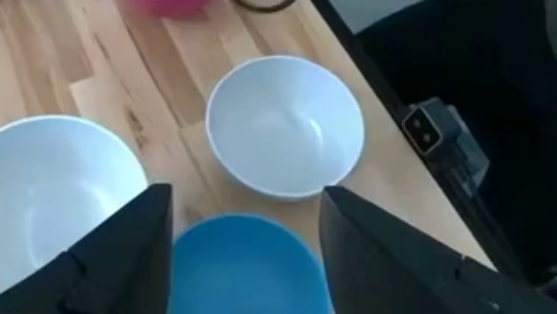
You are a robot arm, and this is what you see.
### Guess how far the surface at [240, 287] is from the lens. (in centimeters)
51.6 cm.

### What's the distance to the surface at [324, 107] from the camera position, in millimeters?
It's roughly 573 mm from the lens.

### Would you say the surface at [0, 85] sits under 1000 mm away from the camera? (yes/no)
Yes

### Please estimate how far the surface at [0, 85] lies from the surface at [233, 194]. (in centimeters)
Just about 29.3 cm.

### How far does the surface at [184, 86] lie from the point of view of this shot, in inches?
I'd say 24.3 in.

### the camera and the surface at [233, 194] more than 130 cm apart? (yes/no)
No

